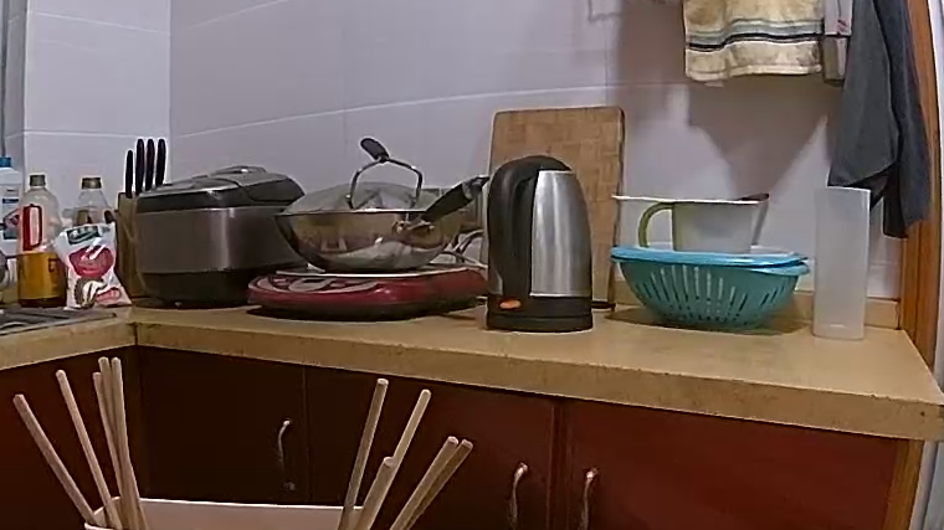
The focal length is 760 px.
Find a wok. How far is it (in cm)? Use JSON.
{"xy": [376, 229], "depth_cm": 117.3}
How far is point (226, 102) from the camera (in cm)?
181.2
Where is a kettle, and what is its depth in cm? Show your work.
Position in the image: (538, 247)
Opposite edges: (483, 245), (592, 243)
Apparent size = √((592 − 483)² + (245 − 243)²) = 109 px
Real size ≈ 14.9 cm
Depth = focal length × real size ÷ apparent size = 760 × 14.9 ÷ 109 = 103.9 cm
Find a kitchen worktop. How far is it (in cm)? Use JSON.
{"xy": [532, 359], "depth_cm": 81.7}
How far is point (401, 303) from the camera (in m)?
1.121
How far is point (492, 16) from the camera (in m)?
1.367
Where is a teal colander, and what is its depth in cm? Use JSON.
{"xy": [712, 284], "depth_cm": 95.1}
